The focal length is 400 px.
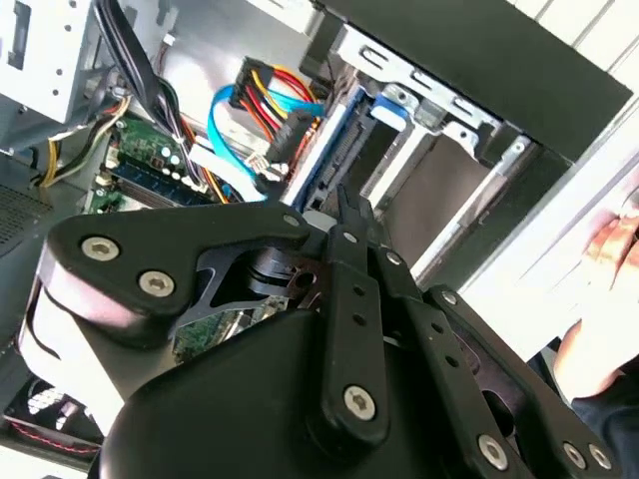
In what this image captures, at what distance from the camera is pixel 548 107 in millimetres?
168

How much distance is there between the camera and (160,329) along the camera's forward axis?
0.225ft

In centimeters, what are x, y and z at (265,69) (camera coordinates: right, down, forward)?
(-2.5, -7.9, 18.6)

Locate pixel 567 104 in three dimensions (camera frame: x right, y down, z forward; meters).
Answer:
(0.106, -0.057, 0.167)

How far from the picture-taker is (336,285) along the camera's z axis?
0.09 metres

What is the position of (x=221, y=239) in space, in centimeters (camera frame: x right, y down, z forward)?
(-2.2, 0.1, 9.2)

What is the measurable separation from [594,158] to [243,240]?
0.38 metres

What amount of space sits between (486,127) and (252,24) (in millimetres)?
217

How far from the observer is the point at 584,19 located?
306mm

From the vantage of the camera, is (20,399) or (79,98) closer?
(79,98)

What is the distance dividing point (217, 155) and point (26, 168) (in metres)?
0.31

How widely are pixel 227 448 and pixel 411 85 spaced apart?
0.521ft

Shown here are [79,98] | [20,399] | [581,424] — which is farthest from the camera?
[20,399]

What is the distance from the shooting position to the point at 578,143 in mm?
174

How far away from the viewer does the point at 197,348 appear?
466 mm

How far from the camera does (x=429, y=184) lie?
1.002 ft

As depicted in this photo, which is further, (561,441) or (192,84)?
(192,84)

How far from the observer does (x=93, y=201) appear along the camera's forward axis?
37.4 centimetres

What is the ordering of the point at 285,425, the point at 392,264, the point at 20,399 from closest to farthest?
the point at 285,425 → the point at 392,264 → the point at 20,399

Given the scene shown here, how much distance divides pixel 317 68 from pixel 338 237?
3.36 inches

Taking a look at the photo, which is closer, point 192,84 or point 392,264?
point 392,264

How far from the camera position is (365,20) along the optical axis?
155mm

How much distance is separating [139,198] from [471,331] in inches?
13.11
